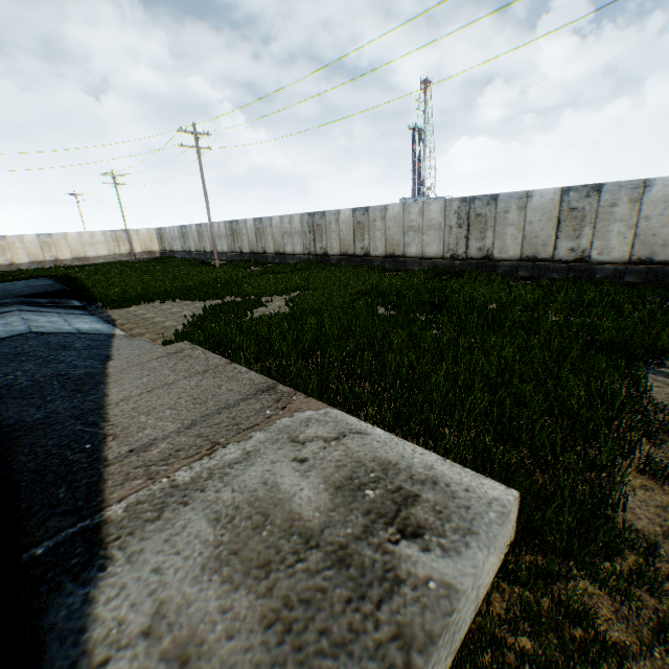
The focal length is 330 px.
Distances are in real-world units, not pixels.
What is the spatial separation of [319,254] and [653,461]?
21.8 m

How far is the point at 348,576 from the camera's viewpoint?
2.28 metres

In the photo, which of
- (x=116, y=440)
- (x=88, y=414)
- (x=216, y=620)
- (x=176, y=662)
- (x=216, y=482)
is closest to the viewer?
(x=176, y=662)

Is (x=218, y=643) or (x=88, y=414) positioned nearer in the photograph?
(x=218, y=643)

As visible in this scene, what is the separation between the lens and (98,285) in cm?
1917

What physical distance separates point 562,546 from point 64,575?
3989 millimetres

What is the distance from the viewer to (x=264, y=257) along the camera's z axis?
28328mm

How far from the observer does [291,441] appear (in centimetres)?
374

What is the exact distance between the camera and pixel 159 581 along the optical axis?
7.61ft

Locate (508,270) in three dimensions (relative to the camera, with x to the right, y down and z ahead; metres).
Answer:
(8.01, -2.96, 15.40)

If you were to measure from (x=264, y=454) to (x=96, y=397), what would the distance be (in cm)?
324

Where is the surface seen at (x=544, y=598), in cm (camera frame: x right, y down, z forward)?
(169, 213, 270)

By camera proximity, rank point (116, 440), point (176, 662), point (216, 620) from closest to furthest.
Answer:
1. point (176, 662)
2. point (216, 620)
3. point (116, 440)

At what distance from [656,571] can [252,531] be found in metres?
3.43

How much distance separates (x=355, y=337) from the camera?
26.8 ft

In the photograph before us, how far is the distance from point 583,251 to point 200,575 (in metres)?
16.2

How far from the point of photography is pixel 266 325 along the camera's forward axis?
927 centimetres

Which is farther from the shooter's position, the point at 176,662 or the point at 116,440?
the point at 116,440

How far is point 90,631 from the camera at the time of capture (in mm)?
2049

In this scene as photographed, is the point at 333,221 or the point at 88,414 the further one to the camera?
the point at 333,221

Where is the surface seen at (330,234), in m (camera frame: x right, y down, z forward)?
(-0.25, -6.71, 22.48)

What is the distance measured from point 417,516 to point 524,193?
51.1 feet

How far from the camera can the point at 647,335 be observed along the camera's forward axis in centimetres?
734
